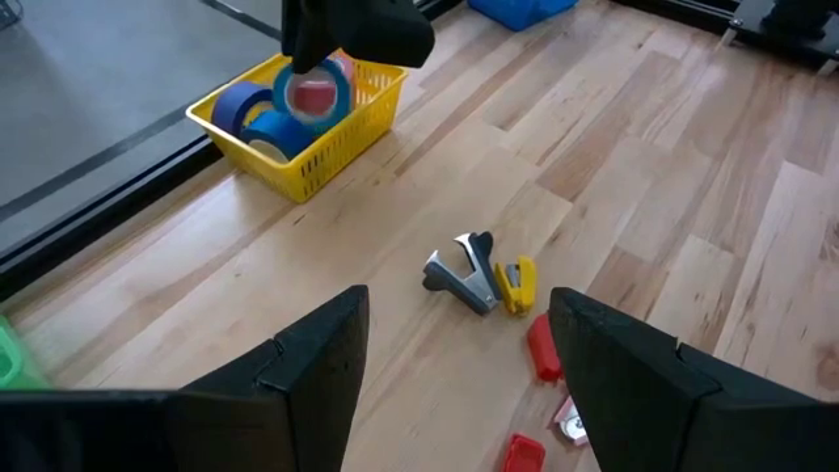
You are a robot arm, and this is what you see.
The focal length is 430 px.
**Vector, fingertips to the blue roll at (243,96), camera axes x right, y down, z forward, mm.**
(-152, -133, 225)

